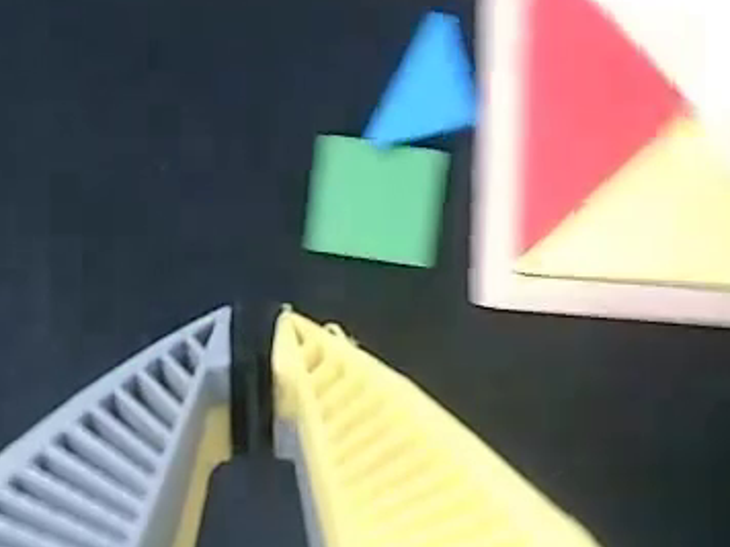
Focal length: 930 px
From this vantage point, how far off is the surface at (29, 298) in cm? Just the number.
Answer: 28.4
What's the depth to the surface at (154, 138) in cm? Just the number.
Answer: 28.2
How far is the surface at (409, 242) from where the picture was taken in cm? Just the number.
Answer: 27.7
Using depth, how far is the surface at (409, 242) from the surface at (29, 298) in cm? Just the number.
Answer: 11.8
Estimate how far the surface at (462, 382) lies from the surface at (523, 390) in the physical scene. Answer in cm. Just the number.
Answer: 1.9
please estimate depth for the surface at (462, 382)
Answer in cm. Just the number.
Answer: 29.1
